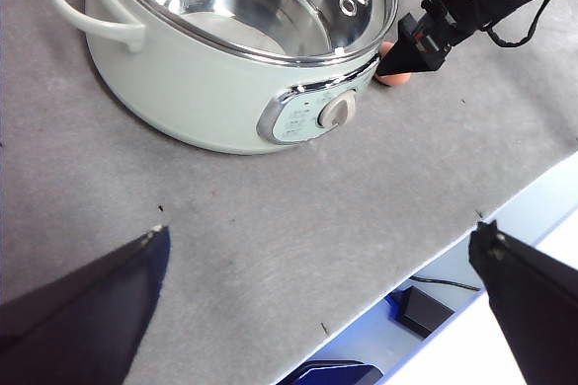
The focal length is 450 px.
### With pixel columns counted from the left edge, is the egg near (397, 79)'s column minus the centre column positive or negative?
positive

### If the robot's leftward approach in the camera view was meant to end in line with the egg near (397, 79), which error did it make, stopped short or overshot?
overshot

### With view-space z negative in front of the camera, would the egg near (397, 79) or the knob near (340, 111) have a z of smaller magnitude? Answer the egg near (397, 79) or the knob.
the knob

